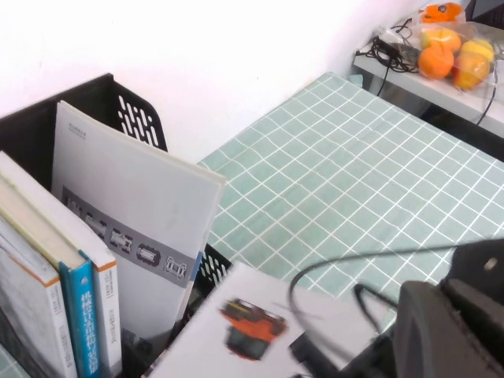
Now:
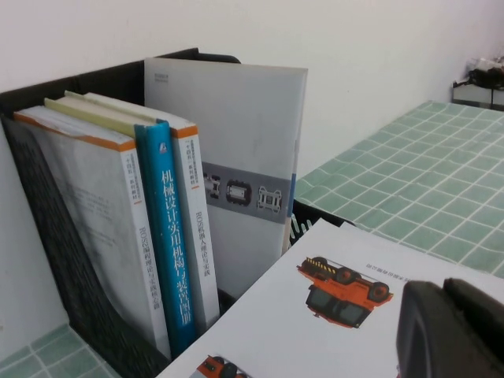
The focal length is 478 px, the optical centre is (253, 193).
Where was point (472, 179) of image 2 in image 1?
[346, 188]
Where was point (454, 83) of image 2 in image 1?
[357, 51]
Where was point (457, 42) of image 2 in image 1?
[367, 13]
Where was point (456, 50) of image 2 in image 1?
[365, 20]
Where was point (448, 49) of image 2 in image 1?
[358, 21]
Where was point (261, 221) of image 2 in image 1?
[163, 282]
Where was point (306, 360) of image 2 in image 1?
out of view
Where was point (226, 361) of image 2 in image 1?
out of view
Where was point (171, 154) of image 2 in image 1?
[91, 281]
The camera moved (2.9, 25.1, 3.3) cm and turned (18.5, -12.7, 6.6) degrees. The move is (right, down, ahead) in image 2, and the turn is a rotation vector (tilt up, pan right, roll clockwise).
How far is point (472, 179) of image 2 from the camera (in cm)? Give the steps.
In image 1: (346, 188)
Lens distortion: small
Without the rotation = (346, 188) rotated by (-18.5, 12.7, -6.6) degrees = (480, 334)
Disparity in y = 334 - 179 = 155 px
Pixels from centre = 334 - 193 = 141 px
Depth = (focal length * move down - pixels from centre * move ahead) / disparity = (478 * 25.1 - 141 * 3.3) / 155 = (11997.8 - 465.3) / 155 = 11532.5 / 155 = 74.4 cm
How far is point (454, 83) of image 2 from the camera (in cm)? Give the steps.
In image 1: (357, 51)
Lens distortion: small
Without the rotation = (357, 51) rotated by (-18.5, 12.7, -6.6) degrees = (459, 188)
Disparity in y = 188 - 83 = 105 px
Pixels from centre = 188 - 193 = -5 px
Depth = (focal length * move down - pixels from centre * move ahead) / disparity = (478 * 25.1 - (-5) * 3.3) / 105 = (11997.8 - (-16.5)) / 105 = 12014.3 / 105 = 114.4 cm
